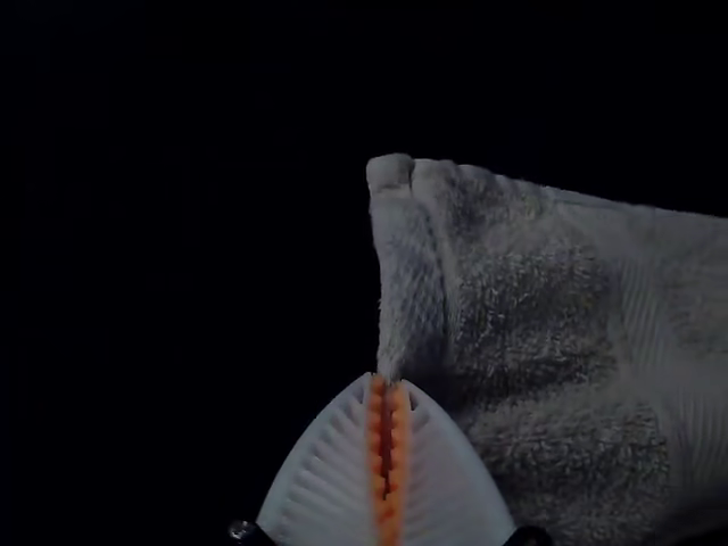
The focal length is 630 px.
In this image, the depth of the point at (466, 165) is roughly 8.6 in.
